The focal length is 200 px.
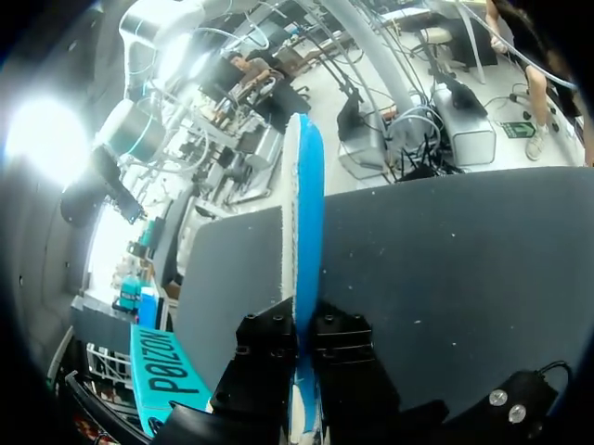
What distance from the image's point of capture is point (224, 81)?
1500 mm

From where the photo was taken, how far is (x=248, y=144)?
67.90 inches

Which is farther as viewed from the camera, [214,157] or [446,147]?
[214,157]

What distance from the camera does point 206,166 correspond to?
314.5cm

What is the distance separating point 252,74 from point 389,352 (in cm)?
265.4

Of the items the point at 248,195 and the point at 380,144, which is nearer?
the point at 380,144

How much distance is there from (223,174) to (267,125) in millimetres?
1351

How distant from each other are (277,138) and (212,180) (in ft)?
4.72

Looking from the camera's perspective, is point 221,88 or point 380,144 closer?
point 380,144

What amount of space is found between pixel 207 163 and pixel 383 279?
3.71m

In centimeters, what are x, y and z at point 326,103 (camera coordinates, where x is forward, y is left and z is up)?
(187.4, -26.7, 141.2)

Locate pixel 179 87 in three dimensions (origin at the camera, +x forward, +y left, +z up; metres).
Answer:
(3.384, 3.248, 3.731)

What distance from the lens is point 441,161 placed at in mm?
726

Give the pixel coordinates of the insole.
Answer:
[306, 204]

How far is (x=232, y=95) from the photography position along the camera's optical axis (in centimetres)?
164.1

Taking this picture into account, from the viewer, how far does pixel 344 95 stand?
1.71 metres

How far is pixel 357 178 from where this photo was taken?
3.343ft

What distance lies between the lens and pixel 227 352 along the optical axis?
0.872 ft
